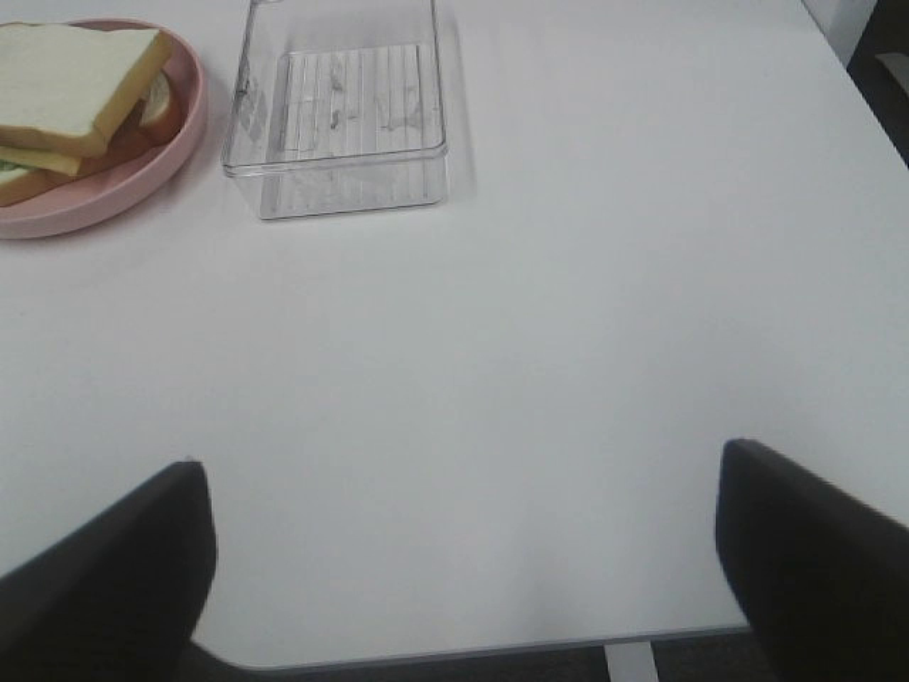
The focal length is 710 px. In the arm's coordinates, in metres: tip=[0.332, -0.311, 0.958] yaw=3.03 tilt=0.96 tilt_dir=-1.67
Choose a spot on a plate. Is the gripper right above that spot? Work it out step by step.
Plate: pixel (77, 205)
Going straight down, the gripper lands: below the image
Error right in the image ≈ -0.223 m
Error up in the image ≈ 0.259 m
Image right, in the arm's axes = (cos(yaw), sin(yaw)) = (cos(3.03), sin(3.03)) = (-0.994, 0.111)
Image up, in the arm's axes = (-sin(yaw), cos(yaw)) = (-0.111, -0.994)
Move = error right × image right + error up × image up = -0.223 × (-0.994, 0.111) + 0.259 × (-0.111, -0.994) = (0.193, -0.282) m
Goal = tip + move = (0.332, -0.311) + (0.193, -0.282) = (0.525, -0.593) m
Distance to move = √(0.193² + (-0.282)²) = 0.342 m
Lined up (within 0.02 m)? 0.342 ≥ 0.02, so no
